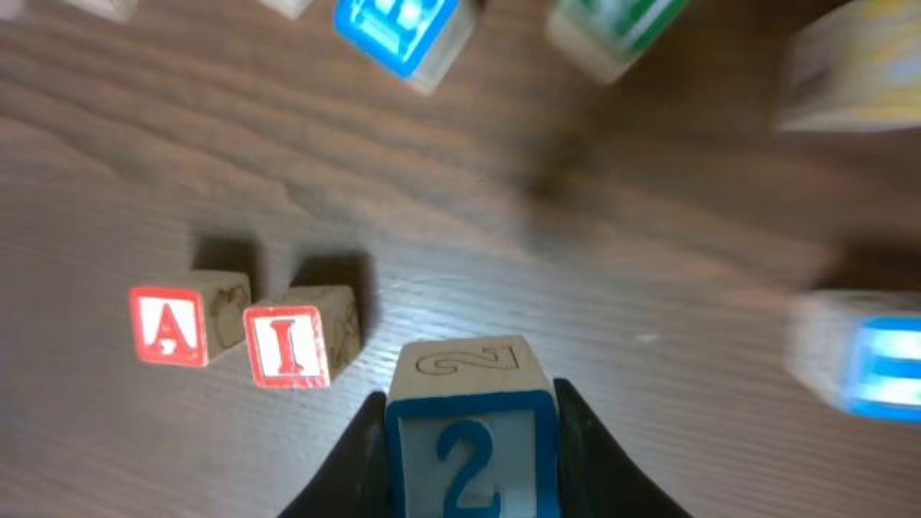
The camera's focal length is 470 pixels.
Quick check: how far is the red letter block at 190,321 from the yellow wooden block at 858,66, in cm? 21.8
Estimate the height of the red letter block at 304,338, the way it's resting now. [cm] 3.1
